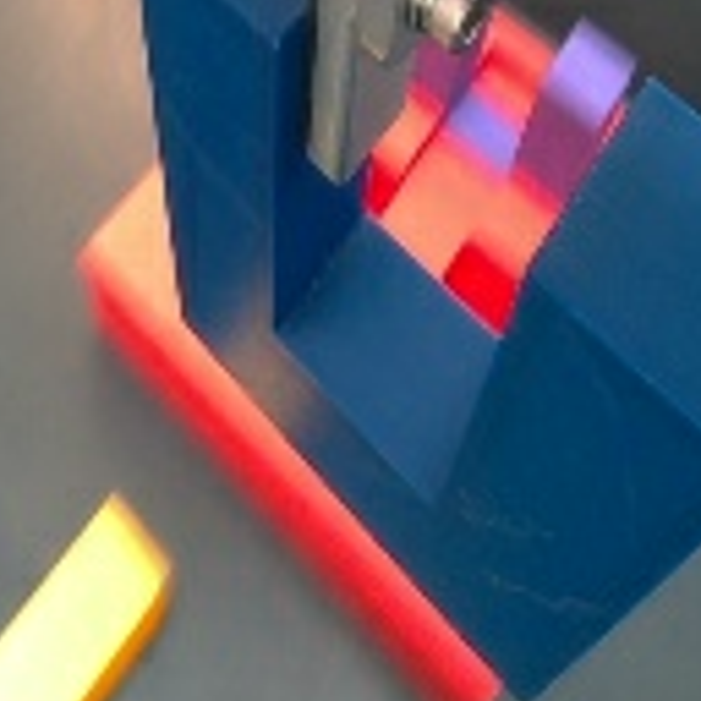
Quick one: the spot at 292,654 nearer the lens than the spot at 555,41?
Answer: yes
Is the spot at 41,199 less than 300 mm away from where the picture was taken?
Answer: no
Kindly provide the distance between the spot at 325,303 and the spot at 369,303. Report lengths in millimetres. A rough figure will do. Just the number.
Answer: 9
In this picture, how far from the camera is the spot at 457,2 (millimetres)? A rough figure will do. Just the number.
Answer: 108
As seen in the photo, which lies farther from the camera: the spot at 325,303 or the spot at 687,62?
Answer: spot at 687,62
